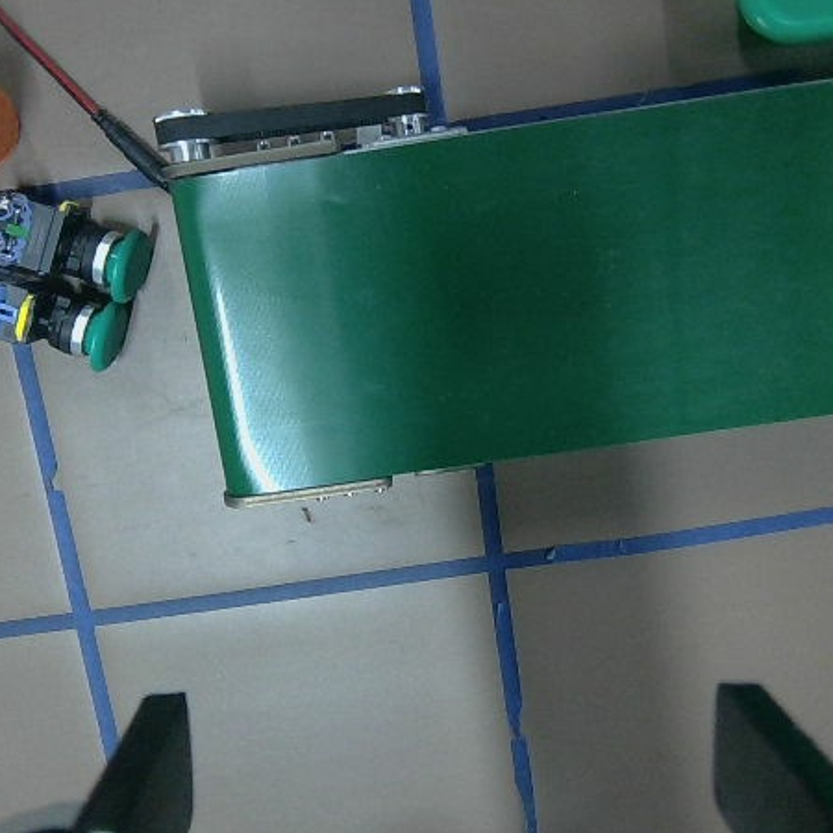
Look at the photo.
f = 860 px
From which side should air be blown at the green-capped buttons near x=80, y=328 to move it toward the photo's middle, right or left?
left
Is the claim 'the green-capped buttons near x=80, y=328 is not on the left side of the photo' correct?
no
